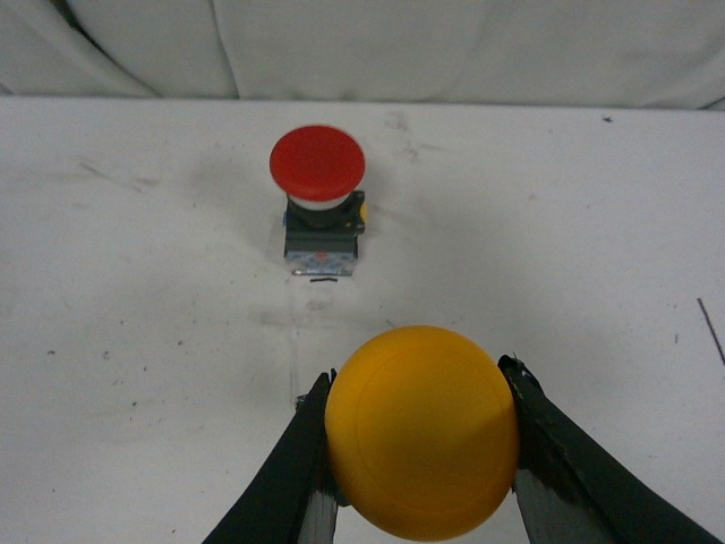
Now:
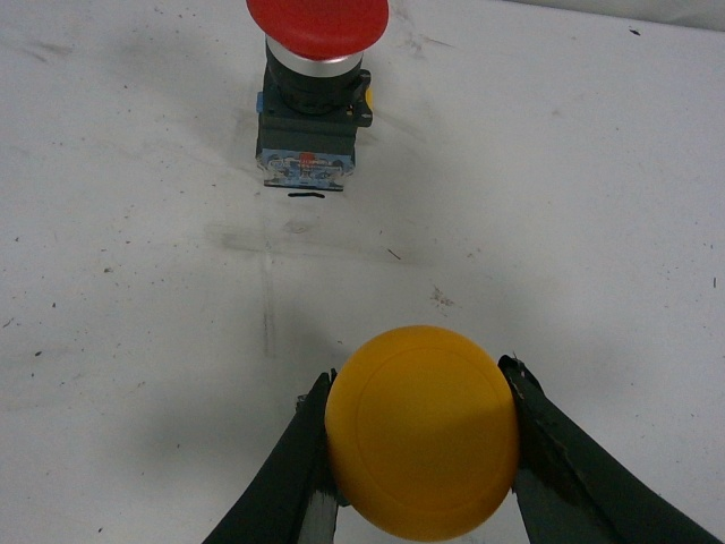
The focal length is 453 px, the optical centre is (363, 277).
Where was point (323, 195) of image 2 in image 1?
[336, 279]
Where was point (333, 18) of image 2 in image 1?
[325, 175]
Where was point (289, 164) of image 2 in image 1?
[308, 260]
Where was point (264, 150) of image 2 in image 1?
[289, 251]
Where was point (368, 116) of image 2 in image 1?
[361, 225]
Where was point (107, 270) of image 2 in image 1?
[180, 342]
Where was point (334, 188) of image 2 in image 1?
[345, 274]
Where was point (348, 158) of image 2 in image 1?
[351, 254]
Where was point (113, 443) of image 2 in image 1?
[183, 469]
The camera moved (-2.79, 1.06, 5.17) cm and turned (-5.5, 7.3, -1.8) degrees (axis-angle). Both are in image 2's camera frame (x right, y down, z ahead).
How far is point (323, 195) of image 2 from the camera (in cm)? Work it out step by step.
Match in image 1: (336, 279)
Lens distortion: small
Without the rotation = (336, 279) rotated by (5.5, -7.3, 1.8) degrees = (278, 233)
Parallax in x = 278 − 323 = -45 px
Pixels from centre = 278 − 363 = -85 px
Depth = (focal length × move right − pixels from centre × move ahead) ÷ parallax = (453 × (-2.79) − (-85) × 5.17) ÷ (-45) = (-1263.87 − (-439.45)) ÷ (-45) = -824.42 ÷ (-45) = 18.3 cm
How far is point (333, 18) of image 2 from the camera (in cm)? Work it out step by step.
Match in image 1: (325, 175)
Lens distortion: small
Without the rotation = (325, 175) rotated by (5.5, -7.3, 1.8) degrees = (268, 124)
Parallax in y = 124 − 18 = 106 px
Pixels from centre = 124 − 277 = -153 px
Depth = (focal length × move down − pixels from centre × move ahead) ÷ parallax = (453 × 1.06 − (-153) × 5.17) ÷ 106 = (480.18 − (-791.01)) ÷ 106 = 1271.19 ÷ 106 = 12.0 cm
